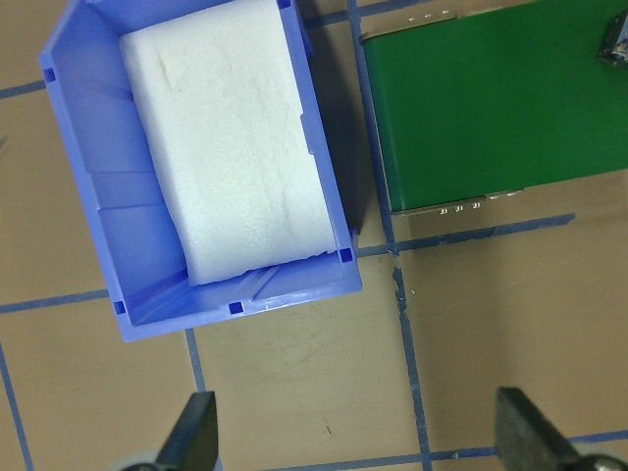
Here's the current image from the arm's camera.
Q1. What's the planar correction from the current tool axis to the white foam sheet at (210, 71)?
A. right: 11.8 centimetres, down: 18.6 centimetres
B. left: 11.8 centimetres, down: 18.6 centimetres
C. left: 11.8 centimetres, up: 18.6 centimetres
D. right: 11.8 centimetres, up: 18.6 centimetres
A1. C

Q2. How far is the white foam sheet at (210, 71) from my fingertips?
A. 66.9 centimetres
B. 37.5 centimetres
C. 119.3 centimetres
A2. B

